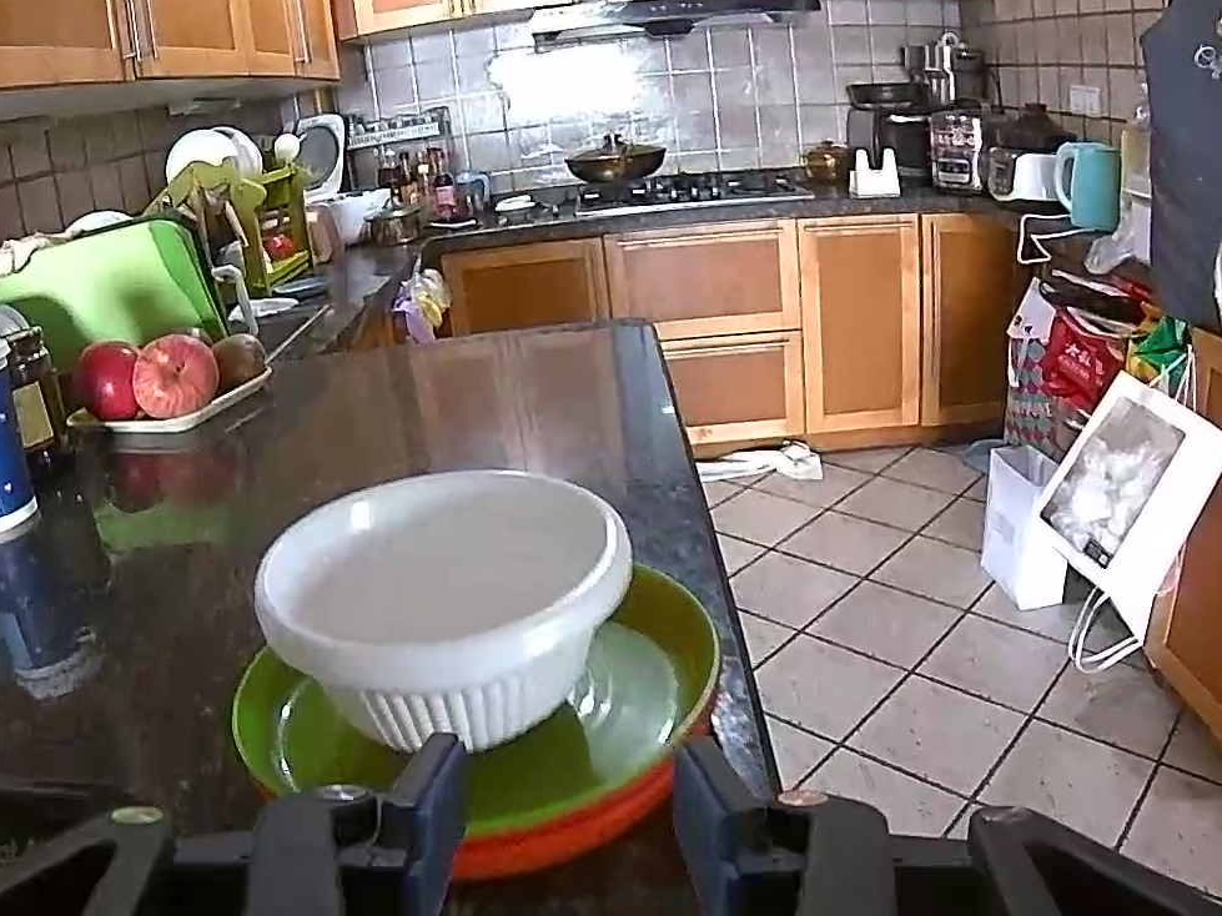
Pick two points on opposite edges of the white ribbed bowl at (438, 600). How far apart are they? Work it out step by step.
Real span ≈ 12.0 cm
Opposite edges: (257, 614), (614, 608)
Span in pixels = sqrt((614 - 257)^2 + (614 - 608)^2) = 357 px
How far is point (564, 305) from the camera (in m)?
2.958
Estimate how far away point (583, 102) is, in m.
3.243
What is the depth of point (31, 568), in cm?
58.3
